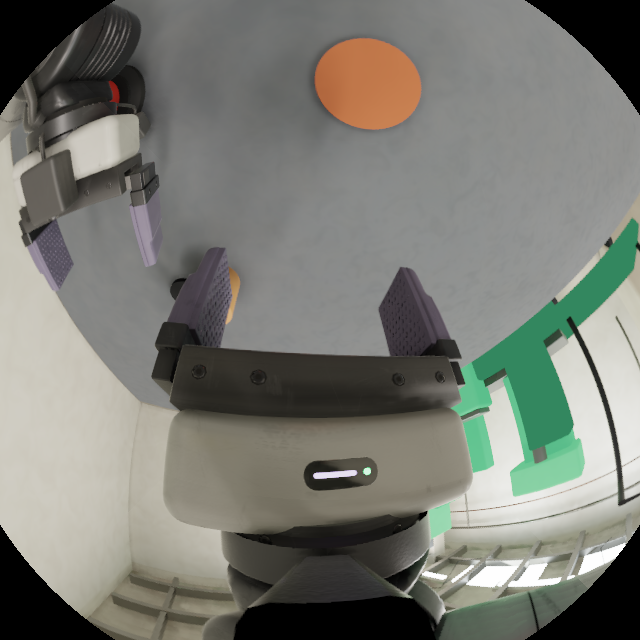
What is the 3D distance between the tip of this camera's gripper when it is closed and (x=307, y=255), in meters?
0.176

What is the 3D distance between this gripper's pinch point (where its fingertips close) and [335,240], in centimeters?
16.8

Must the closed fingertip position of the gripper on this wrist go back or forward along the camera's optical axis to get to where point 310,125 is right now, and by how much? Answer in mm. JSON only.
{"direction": "forward", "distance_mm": 33}

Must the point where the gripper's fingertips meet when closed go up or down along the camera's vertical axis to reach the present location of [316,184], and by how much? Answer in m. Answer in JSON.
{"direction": "up", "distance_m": 0.122}

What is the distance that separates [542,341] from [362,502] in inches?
103.59

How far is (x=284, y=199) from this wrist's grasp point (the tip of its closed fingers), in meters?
0.152

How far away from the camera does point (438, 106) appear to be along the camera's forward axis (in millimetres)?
135

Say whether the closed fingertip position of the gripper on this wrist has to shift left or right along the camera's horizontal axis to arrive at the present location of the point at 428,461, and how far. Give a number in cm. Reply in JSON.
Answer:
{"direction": "right", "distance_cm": 3.6}

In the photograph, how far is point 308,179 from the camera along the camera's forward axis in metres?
0.210

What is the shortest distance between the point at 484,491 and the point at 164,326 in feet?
21.864

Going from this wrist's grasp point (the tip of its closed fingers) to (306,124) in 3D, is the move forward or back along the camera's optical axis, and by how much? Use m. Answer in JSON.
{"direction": "forward", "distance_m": 0.032}

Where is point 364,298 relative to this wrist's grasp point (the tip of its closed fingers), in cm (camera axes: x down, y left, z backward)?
(-1.2, -7.7, -23.7)

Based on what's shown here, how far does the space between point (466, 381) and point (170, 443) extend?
9.427 feet

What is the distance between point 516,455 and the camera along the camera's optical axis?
3.074m

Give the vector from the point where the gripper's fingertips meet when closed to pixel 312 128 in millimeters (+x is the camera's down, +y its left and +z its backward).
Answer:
(-161, 3, -36)

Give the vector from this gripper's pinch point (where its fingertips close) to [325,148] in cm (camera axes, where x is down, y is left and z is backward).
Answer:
(-14.8, -1.0, -5.4)

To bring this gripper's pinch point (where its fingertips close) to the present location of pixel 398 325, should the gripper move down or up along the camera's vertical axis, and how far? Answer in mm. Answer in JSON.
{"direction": "down", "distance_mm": 26}

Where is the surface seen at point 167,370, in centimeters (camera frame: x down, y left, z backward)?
(1.7, 5.0, -6.3)

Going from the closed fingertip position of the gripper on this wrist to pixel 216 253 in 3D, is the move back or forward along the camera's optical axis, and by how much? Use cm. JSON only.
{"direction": "back", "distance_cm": 2.8}

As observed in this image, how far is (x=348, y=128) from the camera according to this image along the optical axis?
0.166 m
